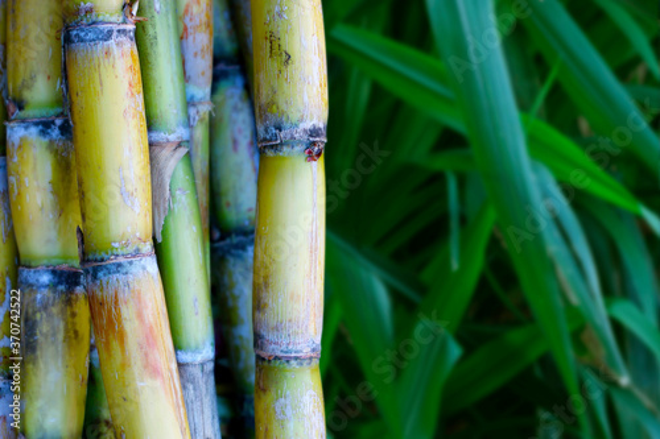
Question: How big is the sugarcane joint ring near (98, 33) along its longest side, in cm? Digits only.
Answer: 3.5

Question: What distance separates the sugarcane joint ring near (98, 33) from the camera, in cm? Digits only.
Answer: 50.0

